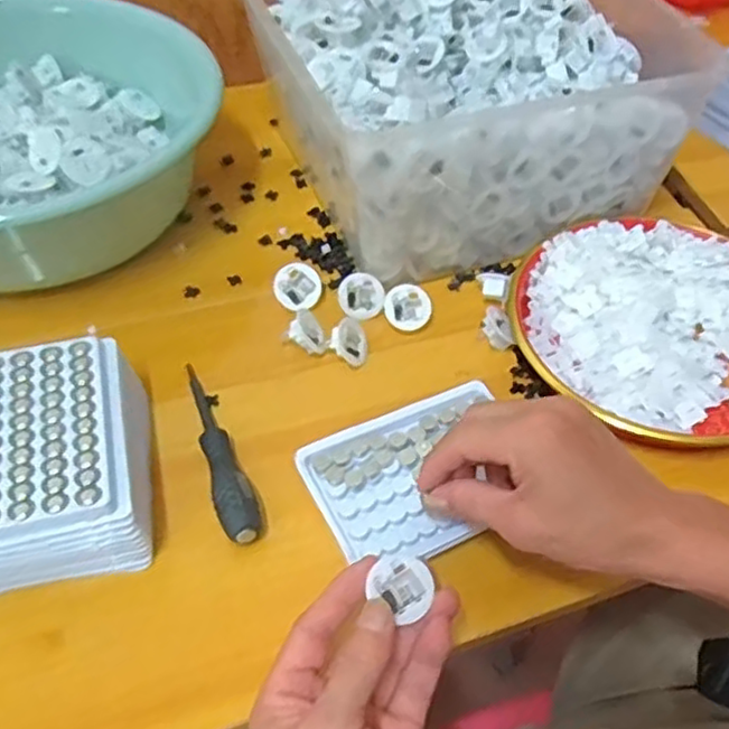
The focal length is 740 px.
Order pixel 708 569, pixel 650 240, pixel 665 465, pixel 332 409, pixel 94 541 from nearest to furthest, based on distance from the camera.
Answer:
1. pixel 708 569
2. pixel 94 541
3. pixel 665 465
4. pixel 332 409
5. pixel 650 240

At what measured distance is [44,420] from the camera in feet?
1.362

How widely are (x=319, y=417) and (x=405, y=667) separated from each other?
0.190 meters

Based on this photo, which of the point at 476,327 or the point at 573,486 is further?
the point at 476,327

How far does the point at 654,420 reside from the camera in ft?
1.510

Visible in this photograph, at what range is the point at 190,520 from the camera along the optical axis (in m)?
0.435

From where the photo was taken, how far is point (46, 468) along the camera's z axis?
1.295ft

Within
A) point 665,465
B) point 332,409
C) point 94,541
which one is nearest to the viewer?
point 94,541

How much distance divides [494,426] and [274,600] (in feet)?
0.522

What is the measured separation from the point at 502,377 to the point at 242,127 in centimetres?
33.3

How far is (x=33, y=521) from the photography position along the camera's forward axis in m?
0.374

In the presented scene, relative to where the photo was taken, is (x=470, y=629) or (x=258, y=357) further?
(x=258, y=357)

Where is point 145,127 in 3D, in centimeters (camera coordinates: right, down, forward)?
(-16.7, -18.2, 63.0)

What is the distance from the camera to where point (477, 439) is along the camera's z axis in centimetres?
36.4

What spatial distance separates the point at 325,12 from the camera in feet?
1.810

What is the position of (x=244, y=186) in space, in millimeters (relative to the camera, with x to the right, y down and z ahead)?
(-92, -139, 626)

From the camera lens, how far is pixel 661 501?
34.0cm

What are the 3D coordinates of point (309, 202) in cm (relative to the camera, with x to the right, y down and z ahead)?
(-4.1, -12.7, 61.8)

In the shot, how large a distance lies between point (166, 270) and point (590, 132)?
0.315 meters

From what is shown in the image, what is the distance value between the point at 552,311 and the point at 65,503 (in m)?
0.330

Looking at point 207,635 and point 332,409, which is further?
point 332,409

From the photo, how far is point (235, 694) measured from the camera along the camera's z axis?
14.81 inches

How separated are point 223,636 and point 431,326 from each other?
0.830 ft
